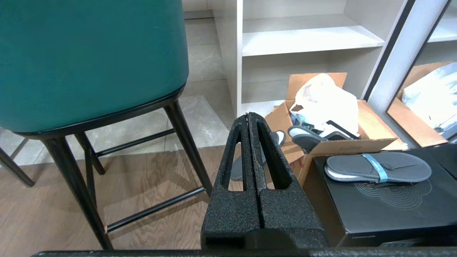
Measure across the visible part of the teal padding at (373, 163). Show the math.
True size ~ 9.2 cm
Edge pixels: (368, 154), (384, 182)
Size in pixels = sqrt((384 - 368)**2 + (182 - 154)**2) = 32 px
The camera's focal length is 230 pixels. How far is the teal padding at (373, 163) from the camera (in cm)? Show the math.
Depth = focal length * true size / size in pixels = 230 * 9.2 / 32 = 66.1 cm
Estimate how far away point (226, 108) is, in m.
1.353
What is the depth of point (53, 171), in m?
1.049
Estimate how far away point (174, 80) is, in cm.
48.3
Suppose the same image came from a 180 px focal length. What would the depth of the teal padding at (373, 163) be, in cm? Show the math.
Depth = focal length * true size / size in pixels = 180 * 9.2 / 32 = 51.7 cm
